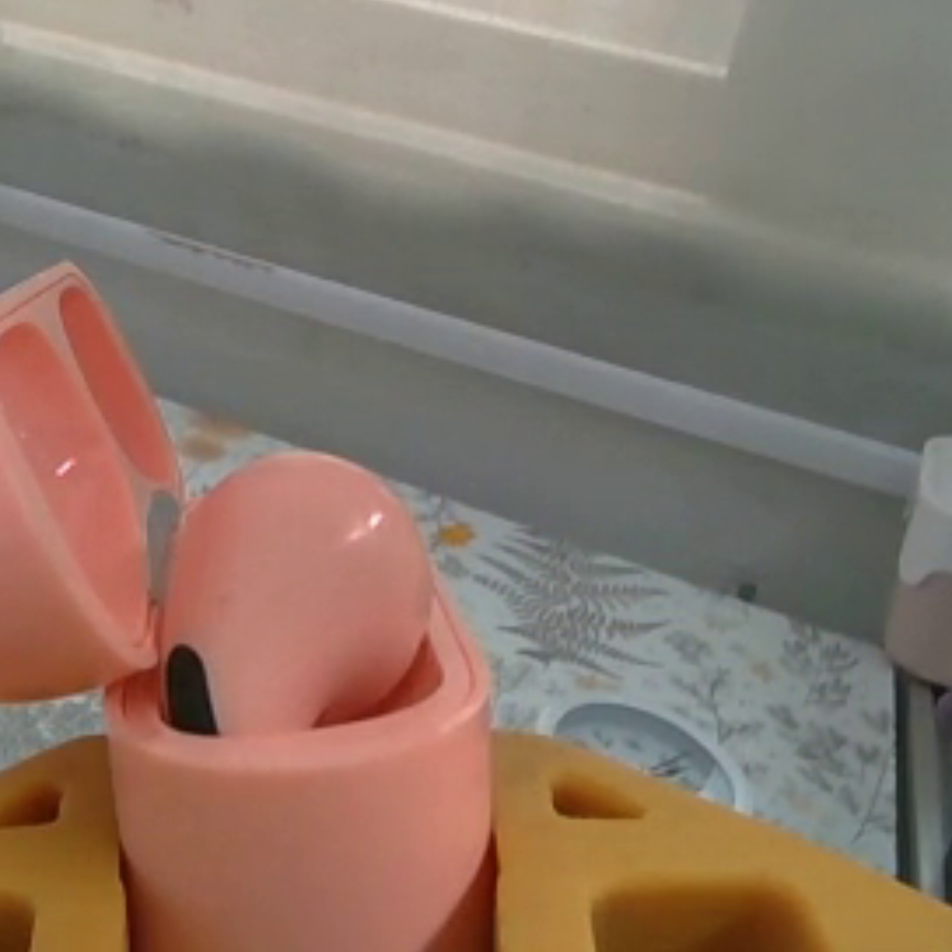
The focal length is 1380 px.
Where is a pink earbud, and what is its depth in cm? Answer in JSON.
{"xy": [295, 596], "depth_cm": 7.5}
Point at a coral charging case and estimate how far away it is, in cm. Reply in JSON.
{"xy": [1, 509], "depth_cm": 6.7}
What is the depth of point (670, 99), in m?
0.781
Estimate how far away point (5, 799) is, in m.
0.082
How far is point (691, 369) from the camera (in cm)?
81.4
